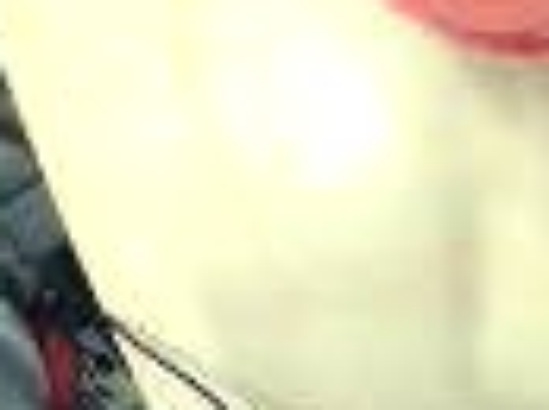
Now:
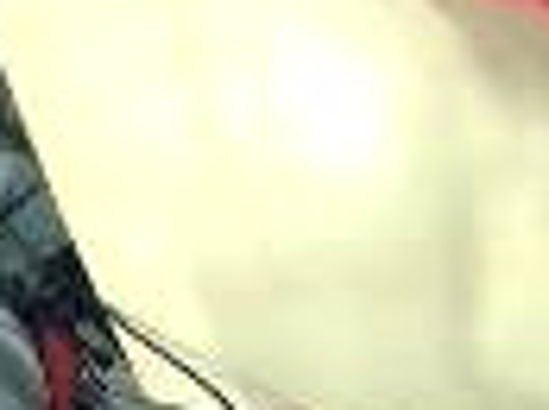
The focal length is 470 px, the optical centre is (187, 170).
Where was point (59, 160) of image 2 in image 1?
[60, 166]
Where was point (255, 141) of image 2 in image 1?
[257, 149]
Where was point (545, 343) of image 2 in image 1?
[547, 351]
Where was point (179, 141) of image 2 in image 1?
[181, 149]
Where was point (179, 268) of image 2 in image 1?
[180, 275]
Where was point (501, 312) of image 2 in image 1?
[503, 319]
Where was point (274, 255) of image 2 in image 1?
[276, 263]
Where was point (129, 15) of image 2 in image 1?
[131, 22]
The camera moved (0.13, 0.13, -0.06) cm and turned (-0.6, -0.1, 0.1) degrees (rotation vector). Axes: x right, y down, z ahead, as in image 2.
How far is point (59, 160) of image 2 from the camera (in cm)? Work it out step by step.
Match in image 1: (60, 166)
Lens distortion: small
With the camera's turn undone = (60, 166) rotated by (0.6, 0.1, -0.1) degrees = (61, 161)
Disparity in x = 61 - 59 = 2 px, too small to triangulate
Depth by eye ~ 36.5 cm
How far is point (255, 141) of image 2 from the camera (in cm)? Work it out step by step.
Match in image 1: (257, 149)
Lens distortion: small
With the camera's turn undone = (257, 149) rotated by (0.6, 0.1, -0.1) degrees = (258, 144)
Disparity in x = 258 - 255 = 3 px, too small to triangulate
Depth by eye ~ 26.5 cm
